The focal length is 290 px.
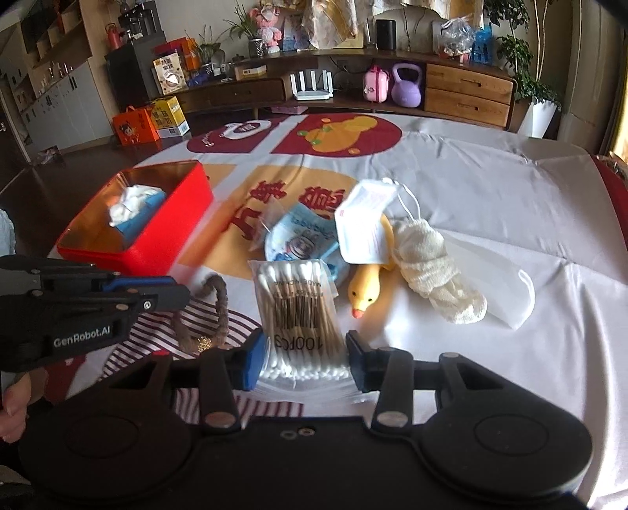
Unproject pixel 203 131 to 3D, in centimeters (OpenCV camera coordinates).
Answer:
(-76.9, -100.5, 189.5)

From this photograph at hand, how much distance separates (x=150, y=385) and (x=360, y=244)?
0.218 m

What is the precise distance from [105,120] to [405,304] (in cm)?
319.2

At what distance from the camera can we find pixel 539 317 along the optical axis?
0.728ft

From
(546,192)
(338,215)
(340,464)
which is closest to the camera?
(340,464)

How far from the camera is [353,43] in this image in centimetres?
140.6

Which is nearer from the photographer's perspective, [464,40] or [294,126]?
[294,126]

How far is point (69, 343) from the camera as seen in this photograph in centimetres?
9.5

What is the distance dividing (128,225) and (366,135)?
42.4cm

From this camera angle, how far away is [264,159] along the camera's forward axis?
46.9cm

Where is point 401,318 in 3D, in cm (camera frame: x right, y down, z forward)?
(8.1, 4.4, 24.3)

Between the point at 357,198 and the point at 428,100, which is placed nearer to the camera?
the point at 357,198

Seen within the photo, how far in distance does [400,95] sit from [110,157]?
7.660ft

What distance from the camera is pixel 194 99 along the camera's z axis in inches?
70.30

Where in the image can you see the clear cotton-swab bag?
(300, 309)

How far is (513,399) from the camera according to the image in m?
0.054

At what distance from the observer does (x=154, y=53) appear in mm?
1650

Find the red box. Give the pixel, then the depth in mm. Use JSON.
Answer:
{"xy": [137, 243], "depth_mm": 265}

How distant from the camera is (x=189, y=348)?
24.1 cm
